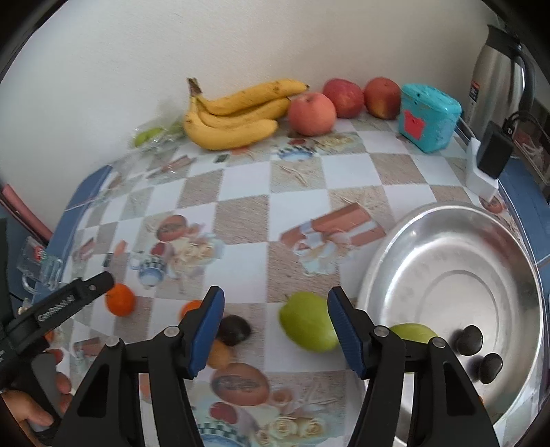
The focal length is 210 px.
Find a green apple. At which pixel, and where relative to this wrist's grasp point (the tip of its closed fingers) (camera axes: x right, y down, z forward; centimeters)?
(414, 333), offset (9.5, 2.9, -2.0)

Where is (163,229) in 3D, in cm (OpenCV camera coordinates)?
(-14.6, -0.9, 25.1)

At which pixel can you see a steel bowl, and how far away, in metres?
[453, 248], 0.156 metres

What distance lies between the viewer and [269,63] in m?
0.296

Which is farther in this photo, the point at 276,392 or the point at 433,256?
the point at 433,256

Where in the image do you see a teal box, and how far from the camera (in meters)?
(428, 116), 0.185 meters

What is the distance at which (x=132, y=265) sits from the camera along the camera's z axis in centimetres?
23.3

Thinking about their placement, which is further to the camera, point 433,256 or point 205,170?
point 205,170

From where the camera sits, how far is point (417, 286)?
0.152m

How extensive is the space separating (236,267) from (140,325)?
13.4 centimetres

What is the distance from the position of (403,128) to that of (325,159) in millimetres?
146

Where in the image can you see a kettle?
[498,75]

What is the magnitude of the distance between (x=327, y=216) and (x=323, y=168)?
72 millimetres

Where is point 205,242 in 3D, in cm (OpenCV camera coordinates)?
(-7.6, 0.6, 22.5)

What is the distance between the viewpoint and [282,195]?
23.3cm

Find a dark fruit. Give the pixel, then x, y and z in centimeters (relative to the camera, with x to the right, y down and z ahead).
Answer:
[235,329], at (-3.0, 7.2, 15.2)

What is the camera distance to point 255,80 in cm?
32.7

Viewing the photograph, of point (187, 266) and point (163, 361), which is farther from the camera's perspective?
point (187, 266)

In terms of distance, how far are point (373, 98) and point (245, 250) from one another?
12.37 inches

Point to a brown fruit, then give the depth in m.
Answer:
(219, 354), 0.141 m

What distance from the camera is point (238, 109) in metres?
0.311

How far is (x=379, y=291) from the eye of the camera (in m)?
0.145

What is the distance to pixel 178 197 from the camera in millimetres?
275
